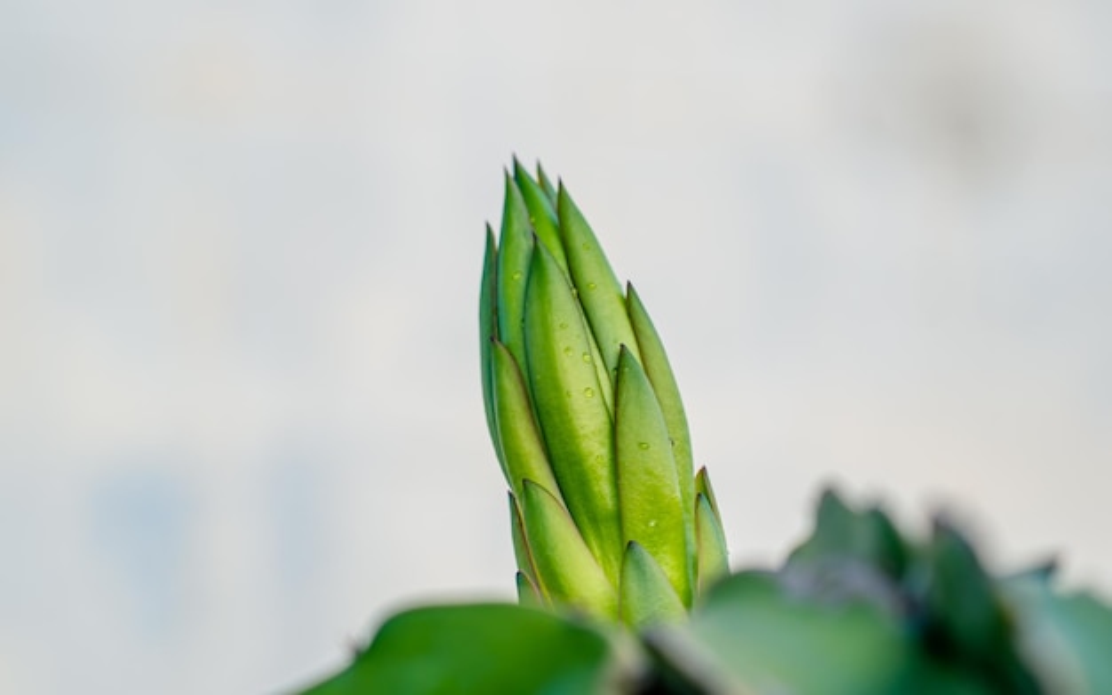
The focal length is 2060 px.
Q1. What's the real length of the pointed sepal at (572, 409), longest dimension? (Unit: cm)
A1. 6.5

